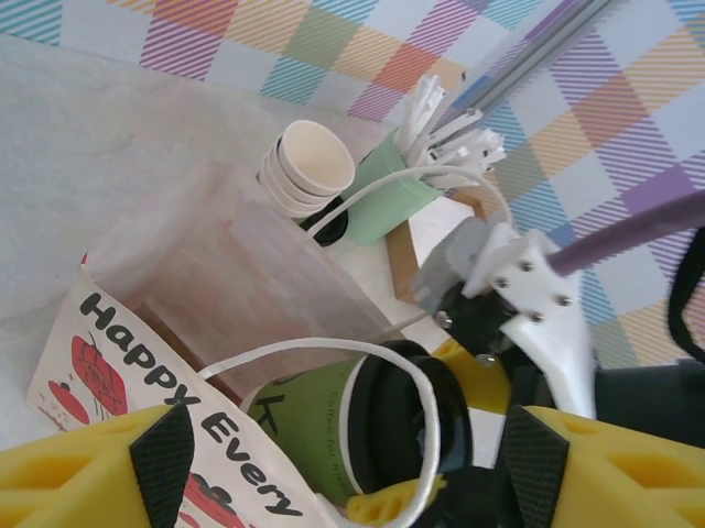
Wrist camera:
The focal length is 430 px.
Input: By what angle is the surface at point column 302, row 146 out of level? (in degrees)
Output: 26 degrees.
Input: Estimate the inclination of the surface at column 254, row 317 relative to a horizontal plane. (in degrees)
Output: 88 degrees.
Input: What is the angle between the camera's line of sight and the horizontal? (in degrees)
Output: 45 degrees.
